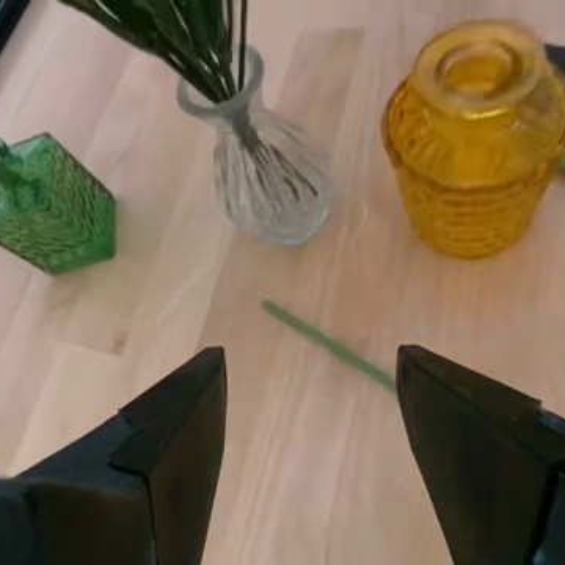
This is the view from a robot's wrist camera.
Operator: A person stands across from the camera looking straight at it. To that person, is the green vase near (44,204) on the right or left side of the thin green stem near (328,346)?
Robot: Right.
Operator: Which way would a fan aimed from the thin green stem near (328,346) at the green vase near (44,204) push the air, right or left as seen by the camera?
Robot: Left.
